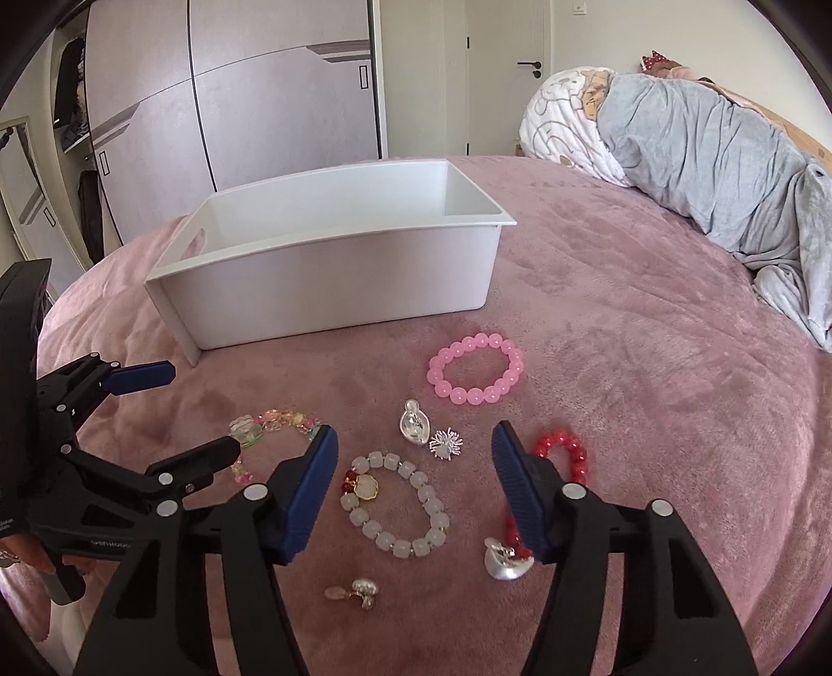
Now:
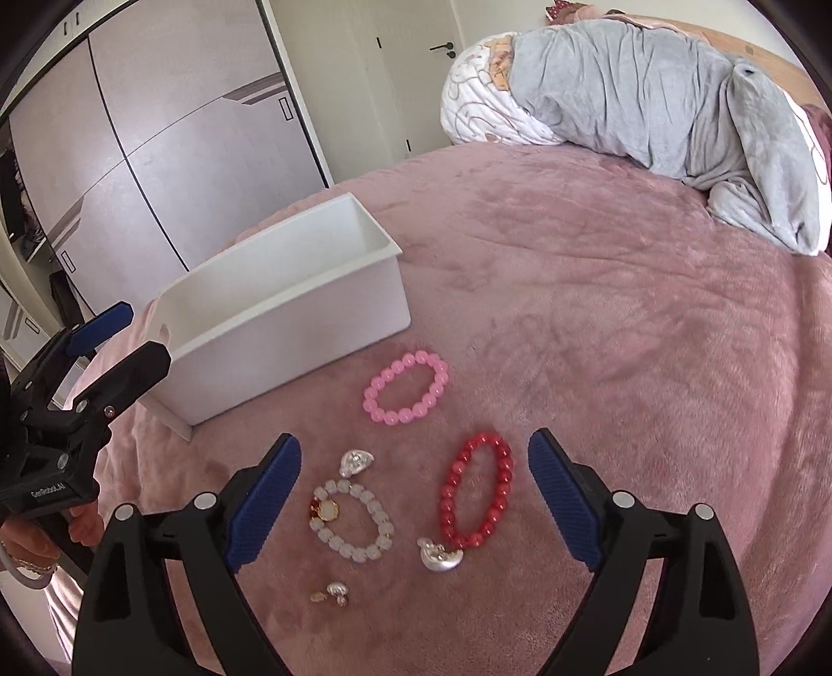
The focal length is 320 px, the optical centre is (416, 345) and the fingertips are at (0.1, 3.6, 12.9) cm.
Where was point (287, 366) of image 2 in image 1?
[343, 309]
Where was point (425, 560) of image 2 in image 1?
[489, 565]
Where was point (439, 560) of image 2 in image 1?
[505, 566]
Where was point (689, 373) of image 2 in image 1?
[736, 421]
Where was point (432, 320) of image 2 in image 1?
[507, 308]
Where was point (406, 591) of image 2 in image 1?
[457, 599]
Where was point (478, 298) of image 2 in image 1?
[552, 300]
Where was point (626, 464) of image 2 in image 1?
[687, 490]
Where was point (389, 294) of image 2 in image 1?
[478, 265]
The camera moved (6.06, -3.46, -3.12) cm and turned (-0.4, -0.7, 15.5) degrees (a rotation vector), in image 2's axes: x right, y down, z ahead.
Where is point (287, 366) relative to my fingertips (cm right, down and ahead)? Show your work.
In image 1: (343, 309)
Lens distortion: too large to triangulate
Depth ≈ 29.1 cm
Right of the camera ≈ -12.4 cm
Down from the camera ≈ 2.0 cm
Offset = (right, down, depth) - fingertips = (-12.4, 2.0, 29.1) - (0.1, 3.6, 12.9) = (-12.5, -1.6, 16.2) cm
Is that point where the fingertips would close? no
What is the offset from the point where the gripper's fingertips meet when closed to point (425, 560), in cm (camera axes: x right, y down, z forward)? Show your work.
In image 1: (489, 565)
Lens distortion: too large to triangulate
Depth ≈ 16.1 cm
Right of the camera ≈ 0.5 cm
Down from the camera ≈ 13.0 cm
Offset = (right, down, depth) - fingertips = (0.5, 13.0, 16.1) - (0.1, 3.6, 12.9) = (0.4, 9.4, 3.2) cm
Is that point where the fingertips would close? no
